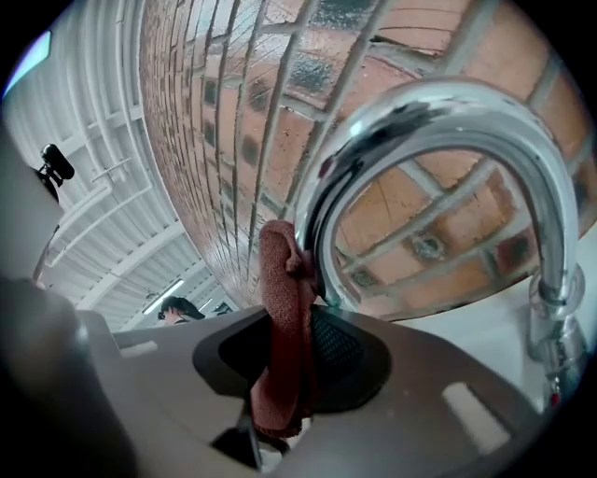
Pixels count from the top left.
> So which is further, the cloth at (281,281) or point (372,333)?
The cloth at (281,281).
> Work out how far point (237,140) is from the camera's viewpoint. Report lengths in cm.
17.7 centimetres.
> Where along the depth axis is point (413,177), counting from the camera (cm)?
9.0 centimetres.
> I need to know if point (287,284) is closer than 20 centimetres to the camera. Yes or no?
Yes.
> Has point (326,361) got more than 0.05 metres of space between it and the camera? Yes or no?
Yes.
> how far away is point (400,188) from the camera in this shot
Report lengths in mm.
101 millimetres.
